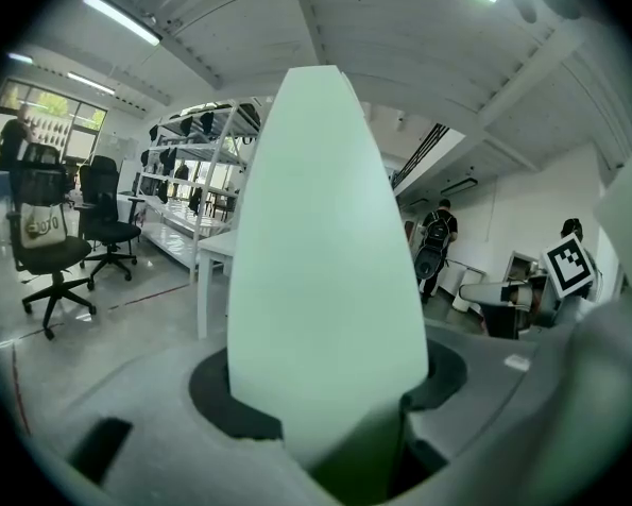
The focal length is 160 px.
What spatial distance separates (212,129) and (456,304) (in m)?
4.566

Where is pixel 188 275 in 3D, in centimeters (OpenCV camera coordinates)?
(-144.2, 27.2, 156.2)

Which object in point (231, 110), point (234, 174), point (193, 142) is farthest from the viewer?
point (234, 174)

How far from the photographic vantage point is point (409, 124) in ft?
17.544

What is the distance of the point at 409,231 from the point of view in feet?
10.143

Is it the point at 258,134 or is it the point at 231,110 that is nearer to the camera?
the point at 231,110

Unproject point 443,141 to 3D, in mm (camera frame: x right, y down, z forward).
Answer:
(2175, -1893, 1919)

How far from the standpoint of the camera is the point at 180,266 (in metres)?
1.660

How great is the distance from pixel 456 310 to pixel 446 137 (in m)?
2.909

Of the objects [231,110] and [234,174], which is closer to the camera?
[231,110]

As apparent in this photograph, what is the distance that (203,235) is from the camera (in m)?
2.148

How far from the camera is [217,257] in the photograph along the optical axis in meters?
0.644

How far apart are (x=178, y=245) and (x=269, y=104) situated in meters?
7.165

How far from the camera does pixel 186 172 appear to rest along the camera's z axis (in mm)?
4631

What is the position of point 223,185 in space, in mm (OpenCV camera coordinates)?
(-4683, -3339, 7105)

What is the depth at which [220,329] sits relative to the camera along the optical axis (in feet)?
3.604

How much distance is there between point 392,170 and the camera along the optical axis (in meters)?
7.901

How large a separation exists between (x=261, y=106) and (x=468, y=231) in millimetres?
8740

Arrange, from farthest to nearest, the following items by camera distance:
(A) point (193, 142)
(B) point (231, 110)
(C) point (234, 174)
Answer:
(C) point (234, 174) → (A) point (193, 142) → (B) point (231, 110)

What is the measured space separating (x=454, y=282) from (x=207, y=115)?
4.727 m

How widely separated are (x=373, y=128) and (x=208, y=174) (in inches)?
321.57

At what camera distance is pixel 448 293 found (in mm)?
2882
